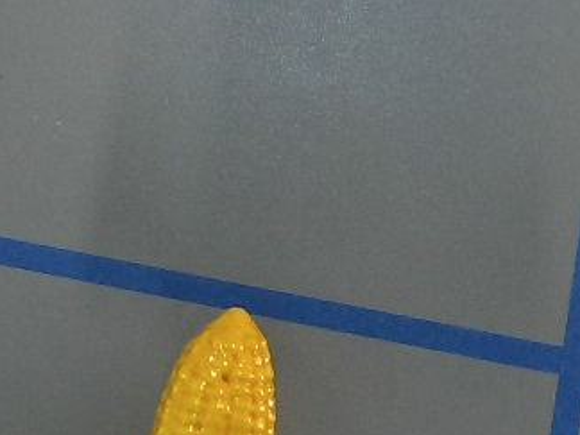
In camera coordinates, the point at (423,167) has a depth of 30.4 cm.
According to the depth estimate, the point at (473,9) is 31.1 cm from the camera.
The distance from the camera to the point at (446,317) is 29.8 cm.
